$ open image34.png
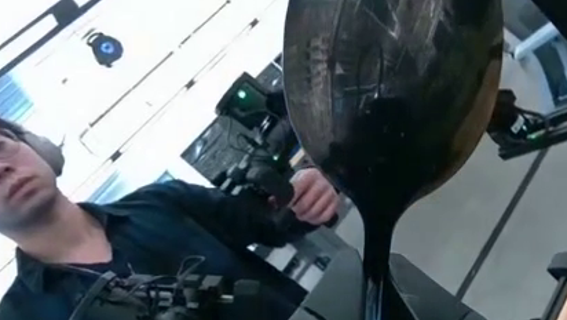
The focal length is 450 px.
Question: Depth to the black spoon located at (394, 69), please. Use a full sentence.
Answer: Looking through the camera, the black spoon located at (394, 69) is about 9 cm away.

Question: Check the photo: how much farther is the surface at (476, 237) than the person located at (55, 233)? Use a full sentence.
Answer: From the viewpoint, the surface at (476, 237) is farther than the person located at (55, 233) by approximately 154 cm.

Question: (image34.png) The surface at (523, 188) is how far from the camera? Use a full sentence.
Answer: Looking through the camera, the surface at (523, 188) is about 228 cm away.

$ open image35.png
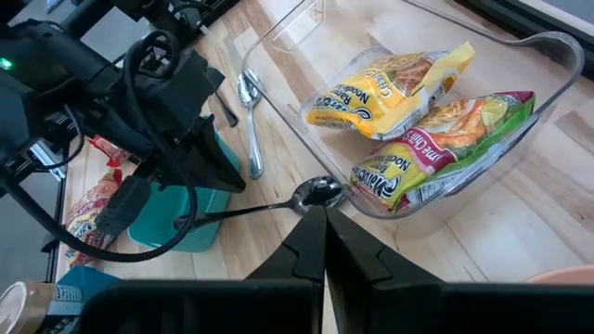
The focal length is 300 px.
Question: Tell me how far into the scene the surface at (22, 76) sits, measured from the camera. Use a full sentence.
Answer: The surface at (22, 76) sits 17 cm from the camera.

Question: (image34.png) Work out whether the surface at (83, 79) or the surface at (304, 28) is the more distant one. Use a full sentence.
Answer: Seen from the camera, of the surface at (83, 79) and the surface at (304, 28) the further one is the surface at (83, 79).

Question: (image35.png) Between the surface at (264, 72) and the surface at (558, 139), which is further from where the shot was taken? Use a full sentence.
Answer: Seen from the camera, of the surface at (558, 139) and the surface at (264, 72) the further one is the surface at (264, 72).

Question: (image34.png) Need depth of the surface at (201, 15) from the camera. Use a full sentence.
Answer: Relative to the camera, the surface at (201, 15) sits at a depth of 407 cm.

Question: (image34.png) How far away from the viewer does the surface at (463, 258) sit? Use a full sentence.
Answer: From the lens, the surface at (463, 258) is about 226 cm away.

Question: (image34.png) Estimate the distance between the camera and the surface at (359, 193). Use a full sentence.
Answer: By my estimate, the surface at (359, 193) is 9 cm from the camera.

